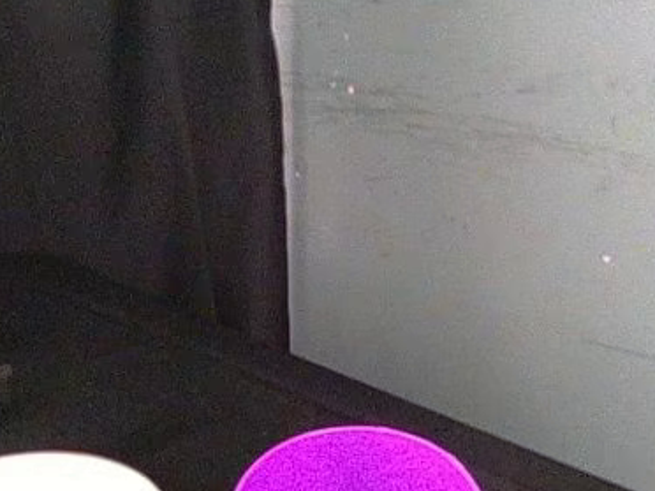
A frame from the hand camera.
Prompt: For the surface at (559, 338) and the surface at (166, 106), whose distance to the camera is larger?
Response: surface at (166, 106)

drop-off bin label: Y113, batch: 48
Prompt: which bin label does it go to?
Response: Y113

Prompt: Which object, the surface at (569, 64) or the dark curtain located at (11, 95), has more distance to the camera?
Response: dark curtain located at (11, 95)

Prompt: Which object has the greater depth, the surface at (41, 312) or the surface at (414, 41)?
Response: surface at (414, 41)

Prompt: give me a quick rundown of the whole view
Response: Black fabric hangs on the left beside a flat grey panel on the right, with a dark surface below. Two rounded shapes, one white and one bright purple, poke up from the bottom edge and are cut off by the frame.

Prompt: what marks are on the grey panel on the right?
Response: It has dark horizontal scuffs and a few small pale specks.

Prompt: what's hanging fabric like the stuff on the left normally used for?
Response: Blocking light or screening off an area.

